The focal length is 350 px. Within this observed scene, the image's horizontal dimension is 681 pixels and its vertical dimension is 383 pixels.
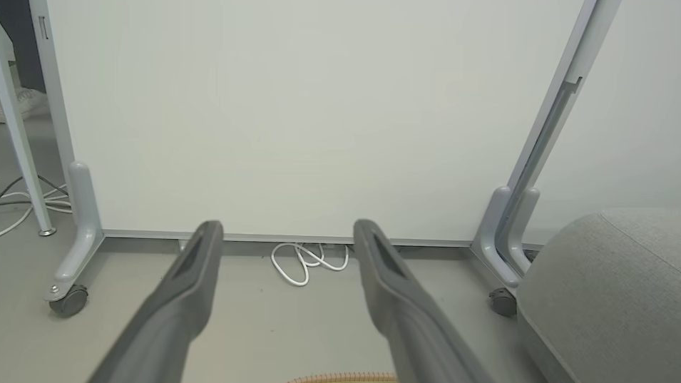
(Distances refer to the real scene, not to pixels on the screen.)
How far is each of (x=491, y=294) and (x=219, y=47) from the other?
78.9 centimetres

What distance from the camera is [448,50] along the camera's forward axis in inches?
27.11

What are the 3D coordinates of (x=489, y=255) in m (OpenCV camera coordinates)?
(0.370, 0.161, 0.904)

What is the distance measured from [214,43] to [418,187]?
52.5 cm

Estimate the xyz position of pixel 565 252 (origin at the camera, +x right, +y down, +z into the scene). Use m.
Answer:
(0.368, 0.100, 0.603)

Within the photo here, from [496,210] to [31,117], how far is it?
6.403 ft

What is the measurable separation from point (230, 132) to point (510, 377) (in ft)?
2.352

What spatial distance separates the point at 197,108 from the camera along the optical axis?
641 mm

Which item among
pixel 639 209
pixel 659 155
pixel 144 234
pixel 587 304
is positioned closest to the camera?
pixel 587 304

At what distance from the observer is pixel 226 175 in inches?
28.23

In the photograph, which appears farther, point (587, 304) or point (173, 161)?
point (173, 161)

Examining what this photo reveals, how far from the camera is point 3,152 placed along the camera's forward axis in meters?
1.095

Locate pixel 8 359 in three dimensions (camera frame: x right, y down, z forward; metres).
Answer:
(-0.558, 0.284, 0.493)

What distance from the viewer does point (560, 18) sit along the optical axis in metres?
0.702

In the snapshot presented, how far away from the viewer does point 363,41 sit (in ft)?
2.132

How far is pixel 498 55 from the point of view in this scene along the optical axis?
0.713m

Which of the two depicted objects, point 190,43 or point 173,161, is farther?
point 173,161

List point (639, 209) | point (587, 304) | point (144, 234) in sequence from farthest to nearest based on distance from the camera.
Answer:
point (144, 234) > point (639, 209) > point (587, 304)

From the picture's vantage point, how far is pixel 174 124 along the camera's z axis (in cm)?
64.6

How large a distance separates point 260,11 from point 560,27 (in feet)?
1.867

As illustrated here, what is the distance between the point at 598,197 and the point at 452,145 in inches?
17.85

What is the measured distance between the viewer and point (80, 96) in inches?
23.09

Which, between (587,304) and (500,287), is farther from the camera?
(500,287)
